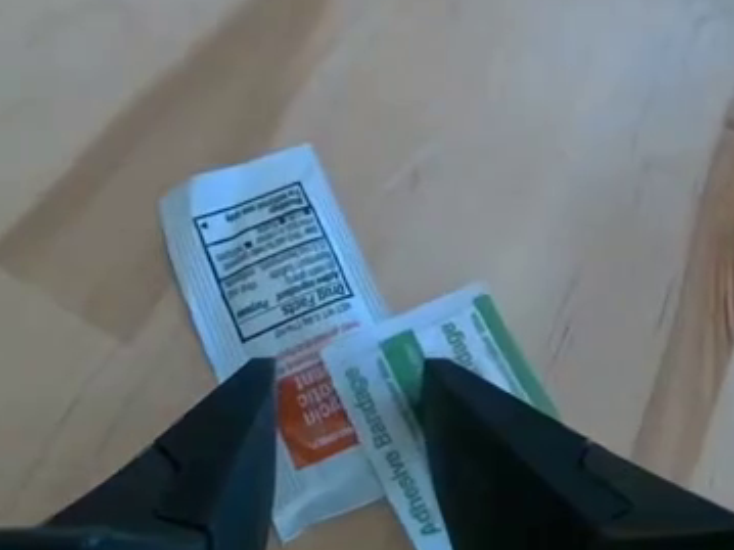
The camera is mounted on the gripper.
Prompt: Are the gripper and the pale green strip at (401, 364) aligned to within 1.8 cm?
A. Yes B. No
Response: A

